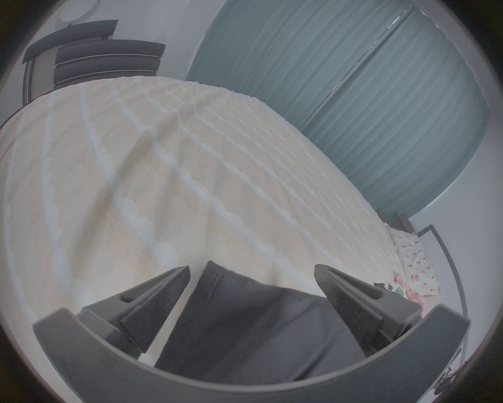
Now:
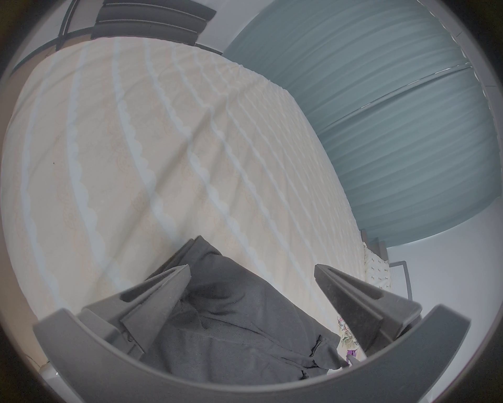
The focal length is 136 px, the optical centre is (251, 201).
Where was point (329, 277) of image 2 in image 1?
on the gripper
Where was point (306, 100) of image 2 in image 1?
[278, 102]
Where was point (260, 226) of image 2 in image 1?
[265, 277]
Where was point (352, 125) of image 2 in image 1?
[331, 110]
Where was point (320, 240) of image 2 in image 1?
[349, 249]
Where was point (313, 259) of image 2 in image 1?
hidden
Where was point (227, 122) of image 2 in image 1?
[181, 140]
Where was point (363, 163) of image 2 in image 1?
[355, 143]
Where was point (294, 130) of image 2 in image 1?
[274, 131]
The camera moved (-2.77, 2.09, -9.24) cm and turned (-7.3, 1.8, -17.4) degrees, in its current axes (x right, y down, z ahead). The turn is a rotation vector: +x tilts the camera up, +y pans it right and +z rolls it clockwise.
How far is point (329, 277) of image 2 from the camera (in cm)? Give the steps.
Same point in image 1: it moves with the camera, so can't triangulate
Depth ≈ 7.0 cm
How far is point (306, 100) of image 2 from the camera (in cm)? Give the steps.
Same point in image 1: (278, 102)
Lens distortion: too large to triangulate
Depth ≈ 119.3 cm
